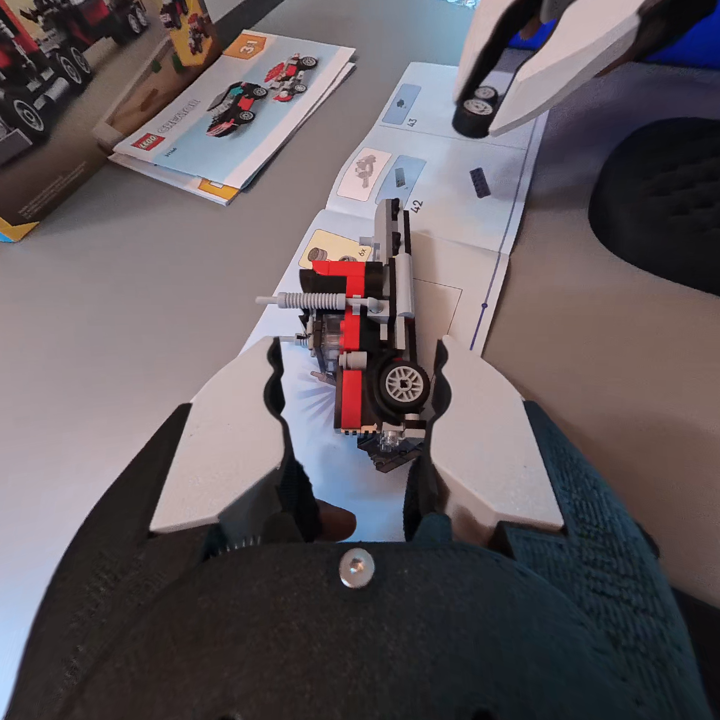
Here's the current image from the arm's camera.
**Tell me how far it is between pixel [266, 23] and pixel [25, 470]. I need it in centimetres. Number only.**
45.8

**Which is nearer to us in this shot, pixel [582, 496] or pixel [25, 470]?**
pixel [582, 496]

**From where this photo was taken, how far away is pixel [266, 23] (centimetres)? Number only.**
32.5

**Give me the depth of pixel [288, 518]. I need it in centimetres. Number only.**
5.9

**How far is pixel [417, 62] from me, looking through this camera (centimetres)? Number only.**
27.6

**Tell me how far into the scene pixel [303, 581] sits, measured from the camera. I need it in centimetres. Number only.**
4.8

